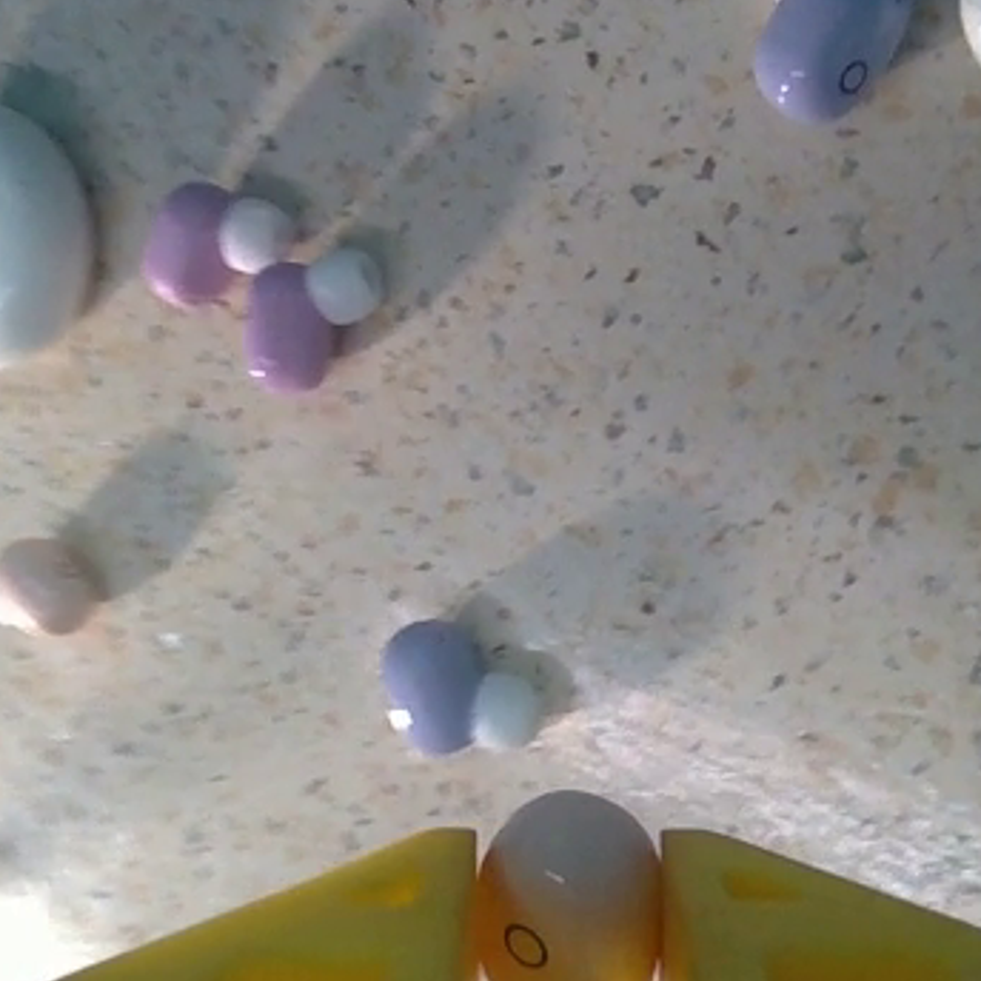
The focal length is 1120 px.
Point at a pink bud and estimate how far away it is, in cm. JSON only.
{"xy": [41, 586], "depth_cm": 21.3}
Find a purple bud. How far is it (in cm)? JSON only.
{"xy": [432, 680], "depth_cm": 17.5}
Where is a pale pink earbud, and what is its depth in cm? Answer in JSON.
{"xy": [566, 905], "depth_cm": 8.5}
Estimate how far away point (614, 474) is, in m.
0.17
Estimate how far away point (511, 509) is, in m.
0.18
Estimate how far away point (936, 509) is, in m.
0.15
